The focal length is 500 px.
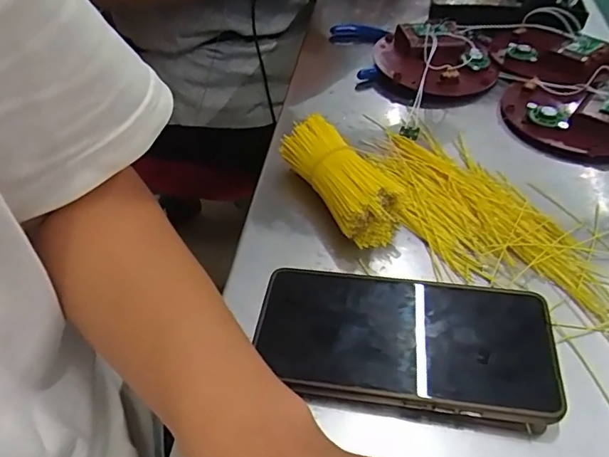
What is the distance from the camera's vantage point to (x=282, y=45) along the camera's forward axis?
689mm

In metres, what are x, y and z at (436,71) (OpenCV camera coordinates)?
(0.114, -0.136, 0.436)

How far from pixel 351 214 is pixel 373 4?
0.394 metres

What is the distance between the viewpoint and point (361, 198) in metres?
0.324

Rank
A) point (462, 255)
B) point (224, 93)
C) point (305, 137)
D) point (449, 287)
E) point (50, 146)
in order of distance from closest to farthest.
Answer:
point (50, 146) → point (449, 287) → point (462, 255) → point (305, 137) → point (224, 93)

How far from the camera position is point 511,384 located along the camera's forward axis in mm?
256

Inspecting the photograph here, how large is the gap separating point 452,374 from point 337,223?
0.126 metres

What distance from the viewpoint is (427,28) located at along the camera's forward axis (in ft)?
1.590

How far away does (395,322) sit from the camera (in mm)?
287

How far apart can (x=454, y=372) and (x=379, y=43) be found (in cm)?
37.9

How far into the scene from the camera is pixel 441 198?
1.190 ft

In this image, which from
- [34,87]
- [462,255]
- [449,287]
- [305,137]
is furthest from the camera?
[305,137]

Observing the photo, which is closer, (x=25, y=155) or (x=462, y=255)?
(x=25, y=155)

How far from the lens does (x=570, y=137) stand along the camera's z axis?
1.331ft

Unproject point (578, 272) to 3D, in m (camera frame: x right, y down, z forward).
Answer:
(0.173, 0.028, 0.319)

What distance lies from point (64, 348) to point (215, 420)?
156 millimetres

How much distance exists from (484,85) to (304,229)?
0.741 feet

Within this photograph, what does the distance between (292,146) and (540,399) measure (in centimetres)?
23.0

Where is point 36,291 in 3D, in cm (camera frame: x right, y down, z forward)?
(-13.8, 3.2, 26.0)

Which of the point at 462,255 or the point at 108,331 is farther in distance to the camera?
the point at 462,255

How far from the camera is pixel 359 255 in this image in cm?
34.1

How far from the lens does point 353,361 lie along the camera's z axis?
273mm

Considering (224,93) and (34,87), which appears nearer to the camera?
(34,87)
